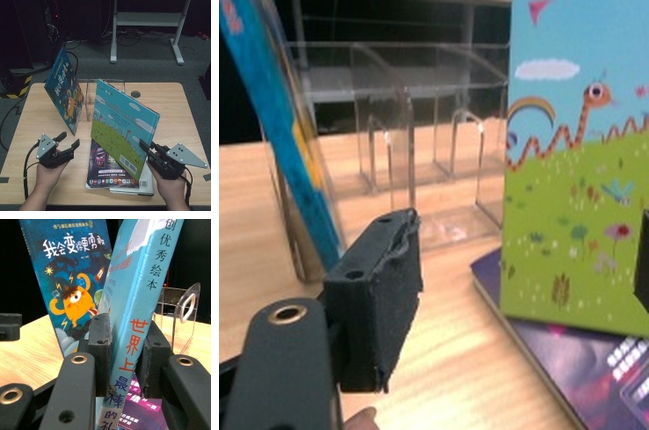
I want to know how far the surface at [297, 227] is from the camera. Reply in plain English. The surface at [297, 227] sits 25.0 centimeters from the camera.
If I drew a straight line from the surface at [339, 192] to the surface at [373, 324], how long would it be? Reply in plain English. Measured point to point, the surface at [339, 192] and the surface at [373, 324] are 31.3 centimeters apart.
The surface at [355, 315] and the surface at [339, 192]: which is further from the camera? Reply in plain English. In this photo, of the surface at [355, 315] and the surface at [339, 192], the more distant one is the surface at [339, 192].
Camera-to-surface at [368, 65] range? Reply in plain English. The distance from the camera to the surface at [368, 65] is 30.3 centimeters.
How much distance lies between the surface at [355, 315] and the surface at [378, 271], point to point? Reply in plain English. The real-world distance between the surface at [355, 315] and the surface at [378, 271] is approximately 0.9 centimeters.
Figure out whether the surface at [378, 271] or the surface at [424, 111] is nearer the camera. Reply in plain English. Depth-wise, of the surface at [424, 111] and the surface at [378, 271], the nearer is the surface at [378, 271].
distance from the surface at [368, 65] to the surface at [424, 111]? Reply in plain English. The segment joining the surface at [368, 65] and the surface at [424, 111] has a length of 9.3 centimeters.
